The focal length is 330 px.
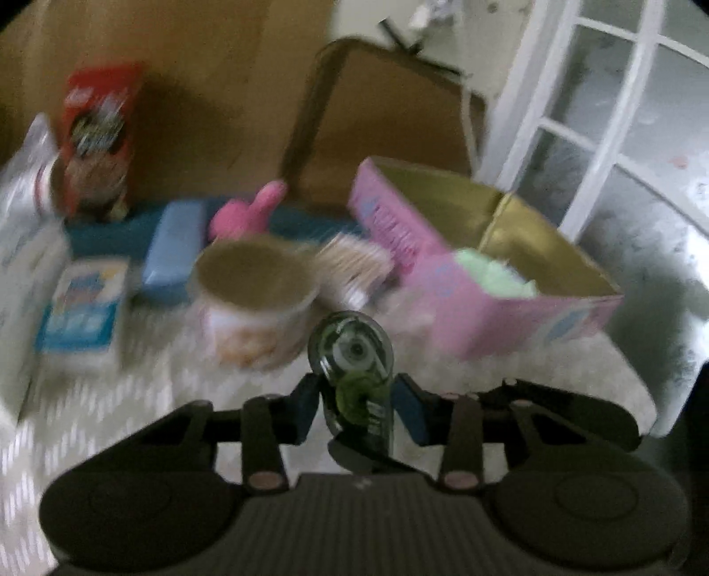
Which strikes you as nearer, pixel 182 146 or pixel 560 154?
pixel 182 146

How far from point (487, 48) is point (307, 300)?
577 millimetres

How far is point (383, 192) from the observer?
13.25 inches

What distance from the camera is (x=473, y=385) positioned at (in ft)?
0.788

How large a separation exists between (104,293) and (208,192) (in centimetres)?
28.9

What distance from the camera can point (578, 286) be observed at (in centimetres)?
39.3

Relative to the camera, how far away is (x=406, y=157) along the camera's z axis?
1.608 feet

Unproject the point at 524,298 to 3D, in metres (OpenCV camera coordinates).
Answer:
(0.121, -0.005, 0.228)

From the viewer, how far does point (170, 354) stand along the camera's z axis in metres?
0.187

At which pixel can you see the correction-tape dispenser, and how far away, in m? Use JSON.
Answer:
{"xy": [355, 359], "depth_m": 0.142}

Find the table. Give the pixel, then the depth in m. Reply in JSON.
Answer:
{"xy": [111, 399], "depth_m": 0.149}

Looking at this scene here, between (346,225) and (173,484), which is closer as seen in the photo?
(173,484)

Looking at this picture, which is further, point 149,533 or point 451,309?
point 451,309

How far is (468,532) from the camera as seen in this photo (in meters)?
0.043

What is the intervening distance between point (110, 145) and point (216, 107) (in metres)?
0.158

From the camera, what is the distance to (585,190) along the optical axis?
0.423m

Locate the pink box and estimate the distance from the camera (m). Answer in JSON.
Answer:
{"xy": [510, 310], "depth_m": 0.230}

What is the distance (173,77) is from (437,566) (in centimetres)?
46.6

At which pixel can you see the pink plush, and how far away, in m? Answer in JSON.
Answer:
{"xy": [248, 215], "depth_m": 0.260}

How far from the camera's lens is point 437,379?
9.21 inches

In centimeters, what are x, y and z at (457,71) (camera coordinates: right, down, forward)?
(16.2, -39.9, 44.5)
